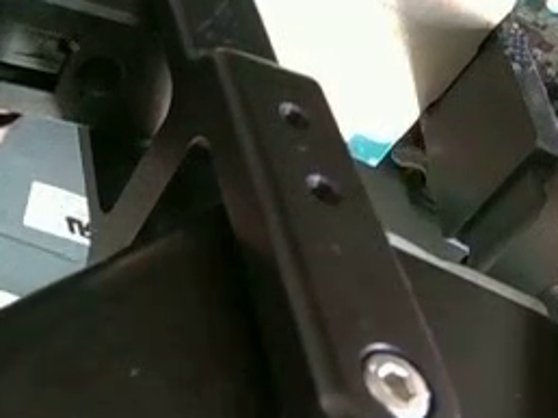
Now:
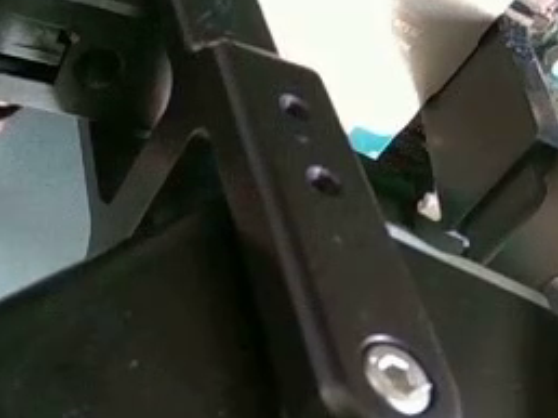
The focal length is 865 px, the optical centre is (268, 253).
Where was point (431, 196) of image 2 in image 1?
hidden
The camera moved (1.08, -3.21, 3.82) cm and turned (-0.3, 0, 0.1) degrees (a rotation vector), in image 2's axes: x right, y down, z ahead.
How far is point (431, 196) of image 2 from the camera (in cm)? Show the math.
In image 1: hidden, so can't triangulate
Estimated depth: about 27.5 cm
